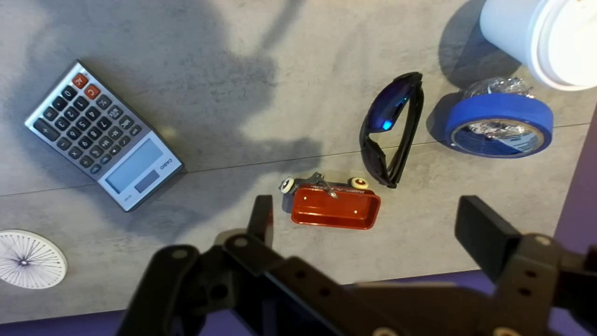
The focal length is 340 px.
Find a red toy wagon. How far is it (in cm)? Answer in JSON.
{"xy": [330, 204], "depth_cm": 41.1}
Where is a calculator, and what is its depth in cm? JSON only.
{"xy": [90, 126], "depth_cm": 36.5}
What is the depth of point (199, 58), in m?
0.347
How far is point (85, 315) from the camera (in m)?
0.535
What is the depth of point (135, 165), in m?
0.384
